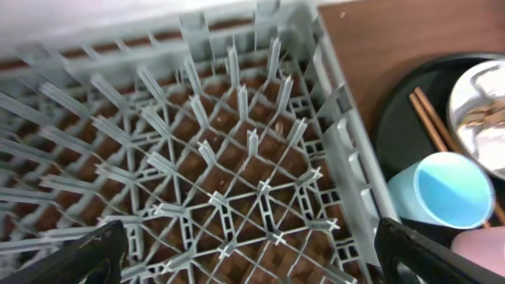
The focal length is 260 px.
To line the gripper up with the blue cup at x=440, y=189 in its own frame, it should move 22.0 cm to the right and 10.7 cm down.
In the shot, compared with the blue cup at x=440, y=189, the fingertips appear lower.
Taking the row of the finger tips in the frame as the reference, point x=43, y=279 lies below it.
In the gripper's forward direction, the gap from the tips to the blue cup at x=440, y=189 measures 17.2 cm.
